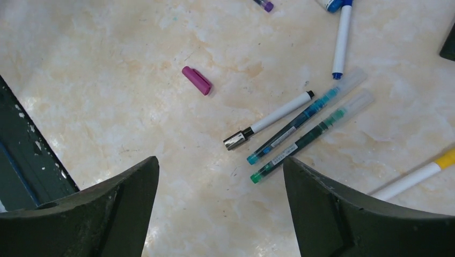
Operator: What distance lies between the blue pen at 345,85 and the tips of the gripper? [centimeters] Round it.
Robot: 15 centimeters.
